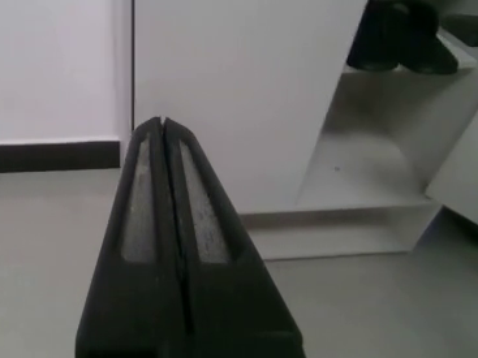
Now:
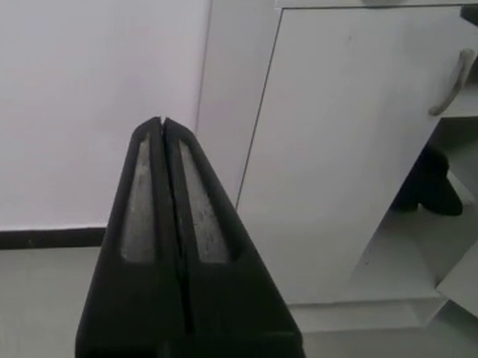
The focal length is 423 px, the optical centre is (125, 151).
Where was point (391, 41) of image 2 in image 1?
out of view
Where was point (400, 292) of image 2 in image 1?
[377, 199]
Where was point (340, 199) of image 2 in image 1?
[270, 13]
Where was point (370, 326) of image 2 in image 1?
[345, 257]
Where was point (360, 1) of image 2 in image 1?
out of view
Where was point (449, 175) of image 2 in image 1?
[431, 39]
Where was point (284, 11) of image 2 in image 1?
out of view
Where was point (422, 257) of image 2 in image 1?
[404, 158]
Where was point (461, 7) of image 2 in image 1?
out of view
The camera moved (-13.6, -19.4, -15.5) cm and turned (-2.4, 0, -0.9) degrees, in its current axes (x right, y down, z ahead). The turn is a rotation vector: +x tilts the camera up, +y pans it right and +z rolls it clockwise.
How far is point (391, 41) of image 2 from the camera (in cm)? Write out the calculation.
In image 1: out of view, so can't triangulate
Depth by eye ≈ 37.8 cm
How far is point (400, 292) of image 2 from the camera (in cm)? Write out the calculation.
In image 1: (377, 199)
Lens distortion: too large to triangulate
Depth by eye ≈ 70.5 cm
